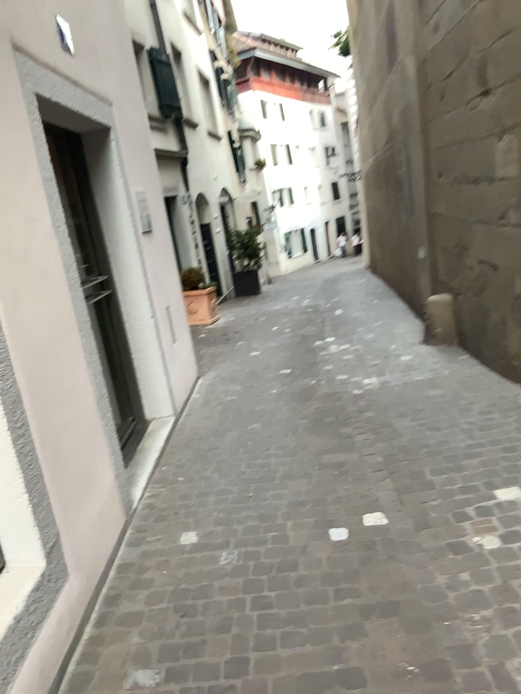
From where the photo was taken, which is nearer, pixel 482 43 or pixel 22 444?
pixel 22 444

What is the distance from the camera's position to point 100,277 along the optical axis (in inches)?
163

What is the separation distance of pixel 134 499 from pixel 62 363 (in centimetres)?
105

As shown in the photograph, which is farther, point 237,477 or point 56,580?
point 237,477

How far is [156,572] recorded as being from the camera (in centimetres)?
254

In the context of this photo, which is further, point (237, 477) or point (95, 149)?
point (95, 149)

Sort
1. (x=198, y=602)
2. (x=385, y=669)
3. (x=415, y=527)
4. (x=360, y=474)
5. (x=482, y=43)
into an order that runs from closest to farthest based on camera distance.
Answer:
(x=385, y=669), (x=198, y=602), (x=415, y=527), (x=360, y=474), (x=482, y=43)

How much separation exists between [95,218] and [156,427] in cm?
151

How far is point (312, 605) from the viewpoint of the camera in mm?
2208

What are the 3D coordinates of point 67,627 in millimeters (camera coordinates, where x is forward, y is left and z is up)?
(2104, 682, -993)

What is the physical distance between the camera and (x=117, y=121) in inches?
163

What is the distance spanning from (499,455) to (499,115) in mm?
2249

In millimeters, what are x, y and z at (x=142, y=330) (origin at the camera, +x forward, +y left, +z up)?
(4238, 838, 121)

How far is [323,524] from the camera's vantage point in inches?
108

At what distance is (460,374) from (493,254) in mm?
935

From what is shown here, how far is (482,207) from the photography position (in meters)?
4.39

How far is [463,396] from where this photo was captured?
4.08 metres

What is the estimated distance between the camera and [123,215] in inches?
162

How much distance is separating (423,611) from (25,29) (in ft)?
9.51

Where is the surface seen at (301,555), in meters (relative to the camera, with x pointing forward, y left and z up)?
(2.53, -0.17, -0.89)

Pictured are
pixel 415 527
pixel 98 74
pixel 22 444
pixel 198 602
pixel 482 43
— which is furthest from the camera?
pixel 482 43

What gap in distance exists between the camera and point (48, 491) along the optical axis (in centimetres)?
213

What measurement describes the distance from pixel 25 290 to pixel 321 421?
237 cm
